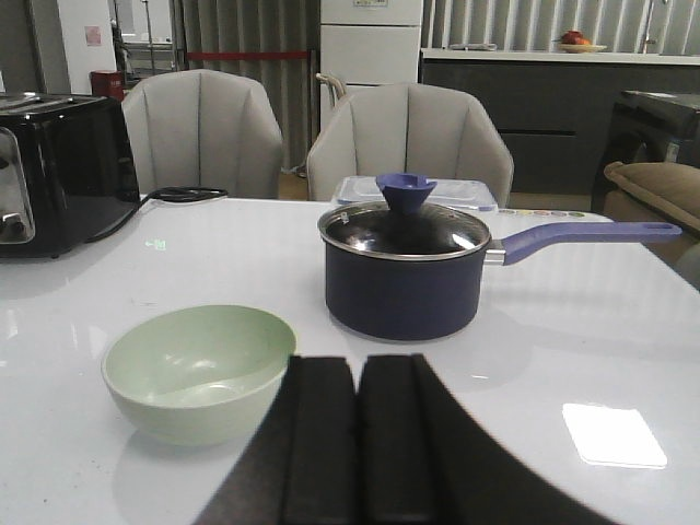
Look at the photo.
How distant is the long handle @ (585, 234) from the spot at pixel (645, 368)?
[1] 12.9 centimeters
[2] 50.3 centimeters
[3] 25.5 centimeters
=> 1
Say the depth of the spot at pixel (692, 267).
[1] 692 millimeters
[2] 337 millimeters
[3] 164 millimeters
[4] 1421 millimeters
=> 1
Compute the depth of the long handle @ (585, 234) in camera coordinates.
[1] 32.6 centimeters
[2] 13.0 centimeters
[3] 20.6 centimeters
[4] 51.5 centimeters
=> 4
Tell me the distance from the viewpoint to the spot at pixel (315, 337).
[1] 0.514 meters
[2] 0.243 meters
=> 1
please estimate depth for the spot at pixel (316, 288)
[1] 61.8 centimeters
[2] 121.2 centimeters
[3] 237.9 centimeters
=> 1
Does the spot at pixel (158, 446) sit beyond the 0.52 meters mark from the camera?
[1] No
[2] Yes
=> 1
